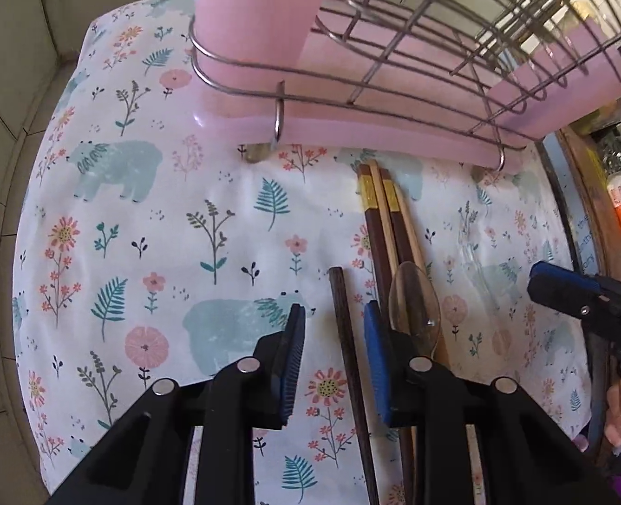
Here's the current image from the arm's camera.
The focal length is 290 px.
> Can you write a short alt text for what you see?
Black gripper jaws reach over chopsticks and a spoon on a patterned cloth, with a pink container and wire rack behind.
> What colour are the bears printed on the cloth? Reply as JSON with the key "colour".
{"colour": "light blue-green"}
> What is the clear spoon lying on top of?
The clear spoon is lying on top of a group of chopsticks.
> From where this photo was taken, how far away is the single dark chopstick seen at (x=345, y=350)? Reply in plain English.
It's 13.9 centimeters away.
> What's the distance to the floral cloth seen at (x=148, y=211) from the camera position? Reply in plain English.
It's 12.9 centimeters away.
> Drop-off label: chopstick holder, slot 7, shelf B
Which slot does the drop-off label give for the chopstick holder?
Slot 7
